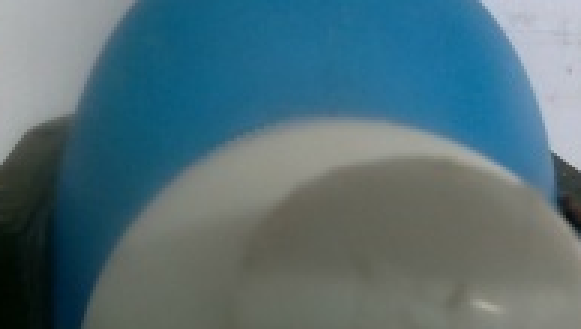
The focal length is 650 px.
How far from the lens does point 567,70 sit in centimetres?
39.8

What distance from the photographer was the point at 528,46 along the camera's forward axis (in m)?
0.395

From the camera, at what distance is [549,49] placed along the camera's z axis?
396 millimetres

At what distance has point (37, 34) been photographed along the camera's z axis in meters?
0.368

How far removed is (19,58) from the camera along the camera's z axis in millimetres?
369

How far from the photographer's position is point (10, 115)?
1.221 feet

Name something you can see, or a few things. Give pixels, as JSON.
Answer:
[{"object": "grey cap", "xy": [348, 309]}]
